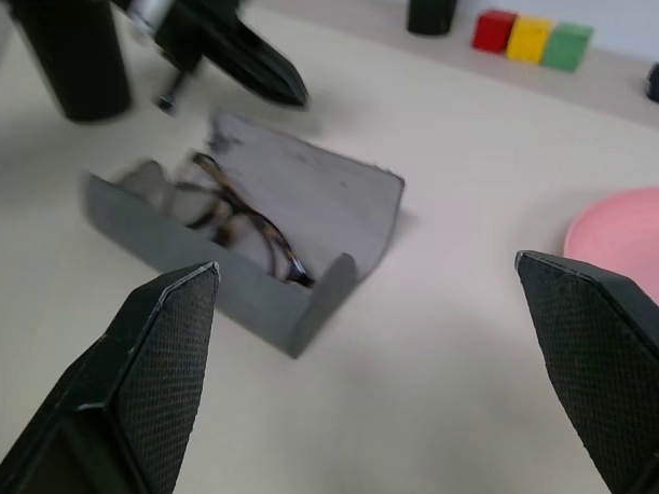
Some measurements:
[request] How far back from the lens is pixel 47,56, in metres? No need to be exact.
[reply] Looks like 0.32 m.
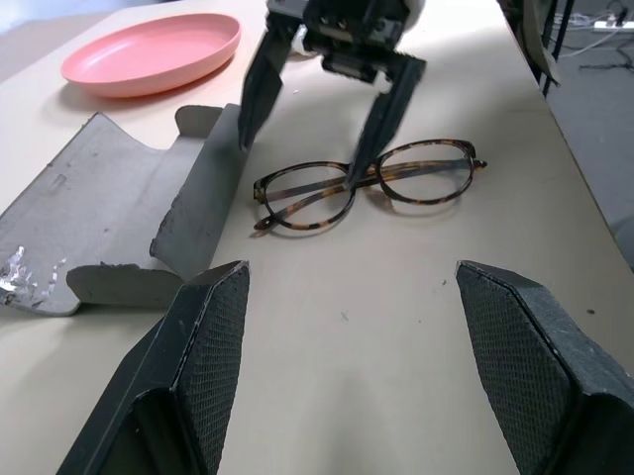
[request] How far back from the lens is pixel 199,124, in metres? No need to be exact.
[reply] Looks like 0.29 m.
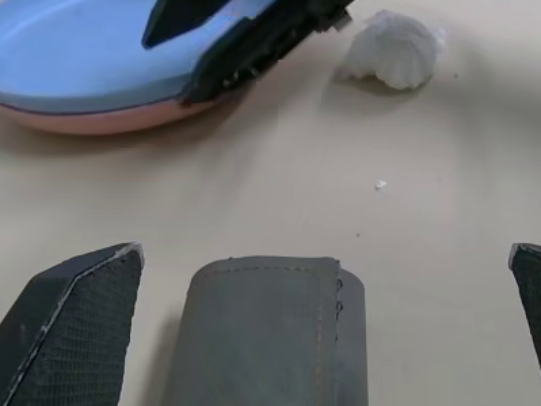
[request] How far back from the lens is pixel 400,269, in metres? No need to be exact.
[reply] Looks like 0.21 m.
